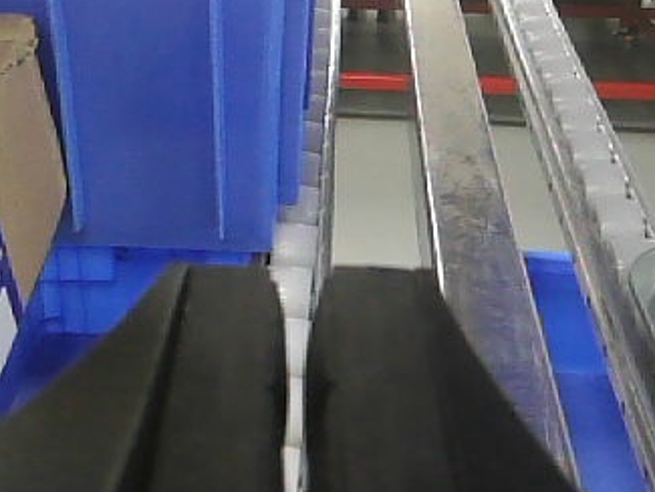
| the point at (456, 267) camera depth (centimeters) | 42 |
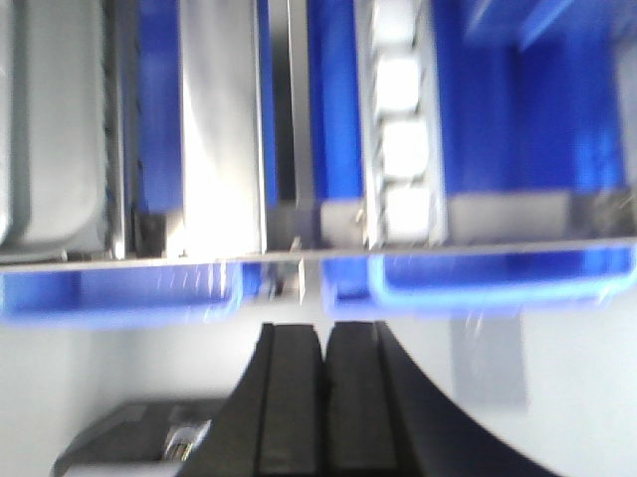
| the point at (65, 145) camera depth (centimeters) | 26 |
